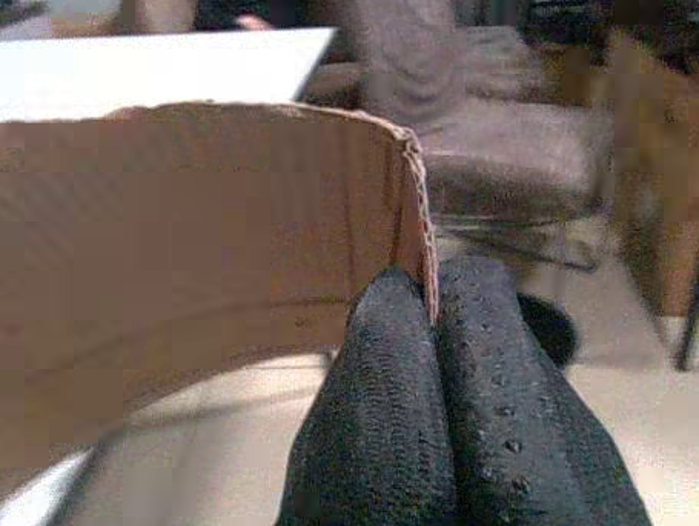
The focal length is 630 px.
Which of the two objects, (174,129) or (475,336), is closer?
(475,336)

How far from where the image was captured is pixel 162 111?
6.68 inches

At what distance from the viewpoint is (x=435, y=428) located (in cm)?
6.1

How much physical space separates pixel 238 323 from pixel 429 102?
1.272 meters

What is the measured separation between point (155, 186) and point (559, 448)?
0.148 meters

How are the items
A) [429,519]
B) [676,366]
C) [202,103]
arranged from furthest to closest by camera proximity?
[676,366] > [202,103] > [429,519]

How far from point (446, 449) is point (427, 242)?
4.4 cm

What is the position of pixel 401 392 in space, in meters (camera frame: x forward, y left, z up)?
(0.064, -0.005, -0.013)

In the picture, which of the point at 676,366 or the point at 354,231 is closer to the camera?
the point at 354,231

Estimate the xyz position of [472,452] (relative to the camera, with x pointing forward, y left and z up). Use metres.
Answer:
(0.060, -0.012, -0.018)

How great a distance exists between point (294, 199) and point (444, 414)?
0.117m

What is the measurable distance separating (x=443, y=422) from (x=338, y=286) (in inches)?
4.84

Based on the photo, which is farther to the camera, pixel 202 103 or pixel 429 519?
pixel 202 103

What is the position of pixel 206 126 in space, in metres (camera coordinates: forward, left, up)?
(0.169, 0.038, 0.037)

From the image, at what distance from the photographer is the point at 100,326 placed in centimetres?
19.8

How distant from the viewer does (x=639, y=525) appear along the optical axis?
0.058 metres

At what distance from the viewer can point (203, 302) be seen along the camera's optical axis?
0.198 m

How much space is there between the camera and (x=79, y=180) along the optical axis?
180 mm

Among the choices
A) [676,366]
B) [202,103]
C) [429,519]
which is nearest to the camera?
[429,519]

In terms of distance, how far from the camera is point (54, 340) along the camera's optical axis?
195 mm

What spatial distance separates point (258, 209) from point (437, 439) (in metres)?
0.128

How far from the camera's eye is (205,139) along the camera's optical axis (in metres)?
0.171

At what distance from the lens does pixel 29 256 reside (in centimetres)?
18.5
